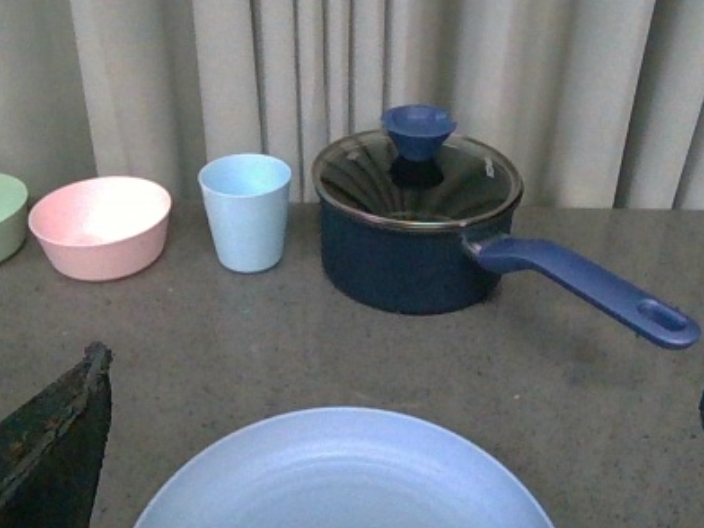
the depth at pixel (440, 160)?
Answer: Close to 58.6cm.
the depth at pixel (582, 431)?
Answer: Close to 47.0cm.
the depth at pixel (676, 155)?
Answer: Close to 68.3cm.
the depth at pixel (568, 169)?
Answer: Close to 70.7cm.
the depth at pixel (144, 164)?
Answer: Close to 68.8cm.
